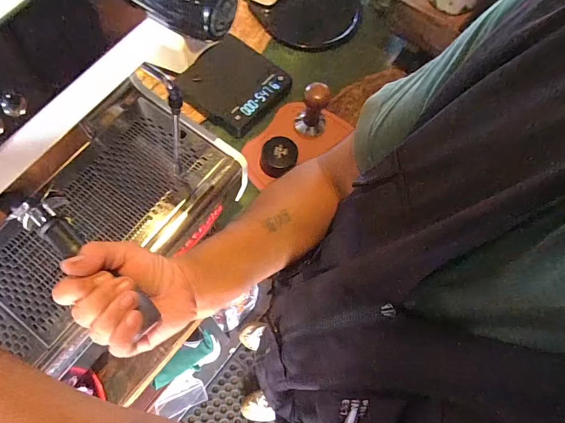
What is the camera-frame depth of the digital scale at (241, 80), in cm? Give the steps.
Opposite edges: (199, 55), (270, 112)
True span parallel to the image plane ≈ 16.9 cm
Span in the image = √((270 − 199)² + (112 − 55)²) = 91 px
Focal length ≈ 340 px
Depth = focal length × true span ÷ span in the image = 340 × 16.9 ÷ 91 = 63.1 cm
